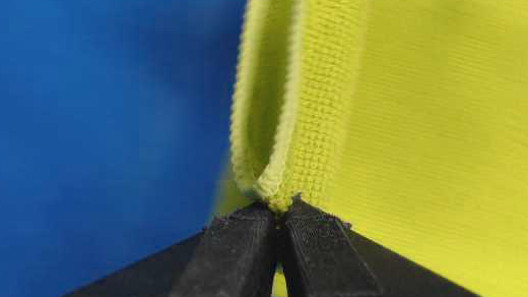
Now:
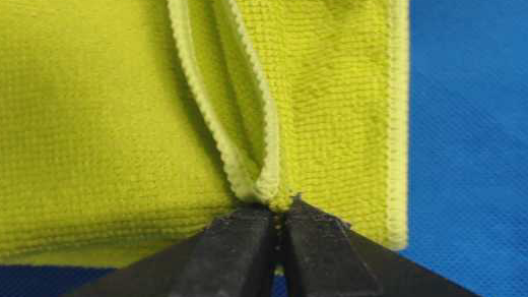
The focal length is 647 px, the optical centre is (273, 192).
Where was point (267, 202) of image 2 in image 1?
moved
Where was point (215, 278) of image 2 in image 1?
on the gripper
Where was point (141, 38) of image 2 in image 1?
out of view
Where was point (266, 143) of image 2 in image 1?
moved
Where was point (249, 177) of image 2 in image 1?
moved
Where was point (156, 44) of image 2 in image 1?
out of view
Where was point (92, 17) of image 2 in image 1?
out of view
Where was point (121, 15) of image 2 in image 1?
out of view
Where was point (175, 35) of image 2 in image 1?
out of view
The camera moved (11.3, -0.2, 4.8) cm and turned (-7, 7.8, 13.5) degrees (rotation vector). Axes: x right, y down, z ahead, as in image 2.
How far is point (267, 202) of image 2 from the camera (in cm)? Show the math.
Match in image 1: it moved, so can't triangulate
Depth: about 14.9 cm
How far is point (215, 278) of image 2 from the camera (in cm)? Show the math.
Match in image 1: it moves with the camera, so can't triangulate
Depth: about 8.9 cm
